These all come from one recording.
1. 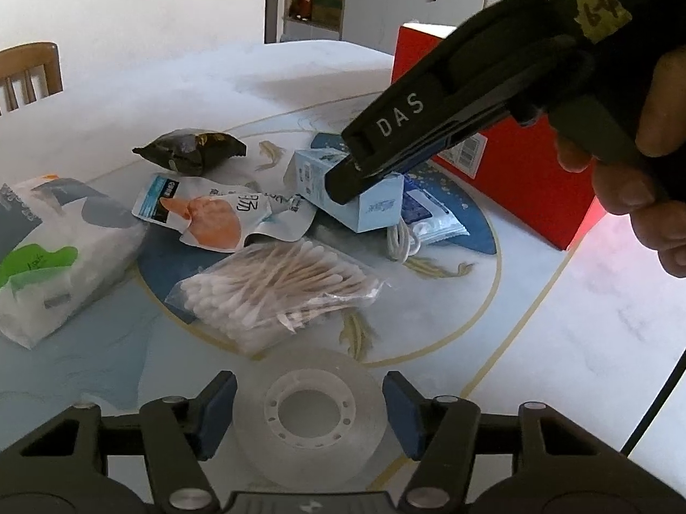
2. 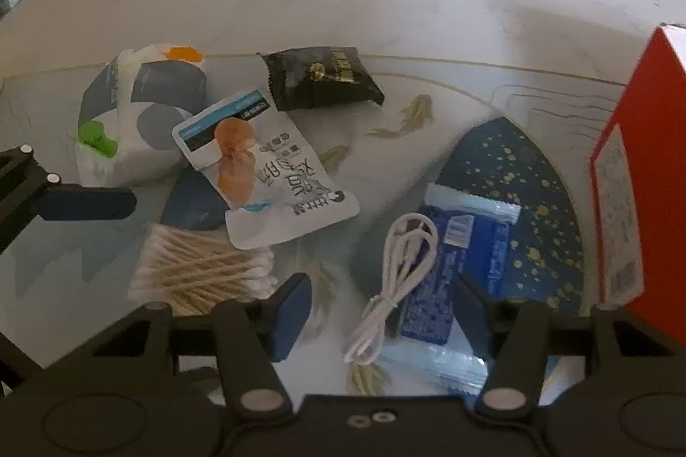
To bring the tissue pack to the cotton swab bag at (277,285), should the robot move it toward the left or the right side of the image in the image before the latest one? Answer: right
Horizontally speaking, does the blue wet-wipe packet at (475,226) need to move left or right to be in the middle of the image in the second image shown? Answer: left
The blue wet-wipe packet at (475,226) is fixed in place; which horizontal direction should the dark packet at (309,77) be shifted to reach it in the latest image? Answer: right
